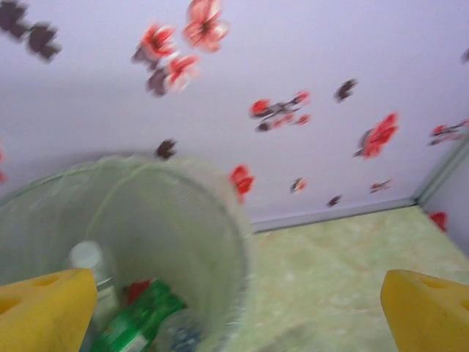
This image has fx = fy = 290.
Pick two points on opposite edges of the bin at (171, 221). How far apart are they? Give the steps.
Real size ≈ 25.2 cm
Edges: (15, 194), (249, 272)
Apparent size = sqrt((249 - 15)^2 + (272 - 194)^2) = 247 px
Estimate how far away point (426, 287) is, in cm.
7.7
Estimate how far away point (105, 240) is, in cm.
39.6
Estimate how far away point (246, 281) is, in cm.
26.0
